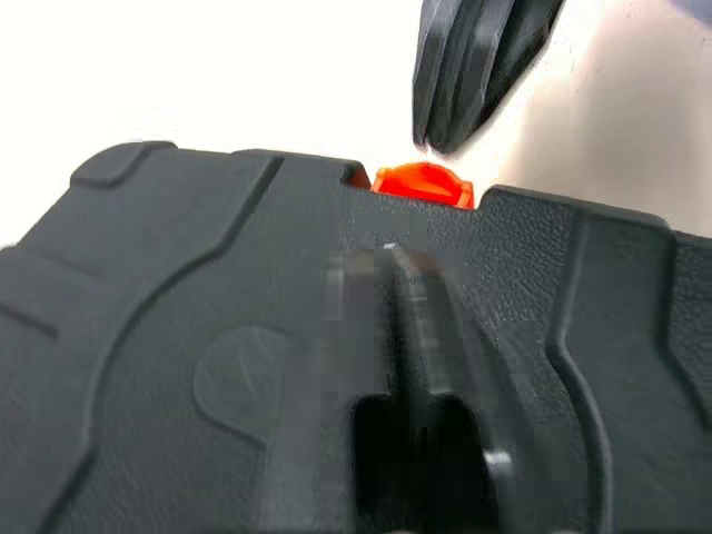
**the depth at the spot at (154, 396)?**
12.1 centimeters

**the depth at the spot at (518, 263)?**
11.3 centimeters

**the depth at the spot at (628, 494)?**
8.3 centimeters

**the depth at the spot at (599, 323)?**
10.2 centimeters

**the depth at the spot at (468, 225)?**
12.2 centimeters

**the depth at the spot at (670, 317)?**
10.5 centimeters

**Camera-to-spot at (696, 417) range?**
9.0 centimeters

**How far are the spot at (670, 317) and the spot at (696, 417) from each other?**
2.5 centimeters

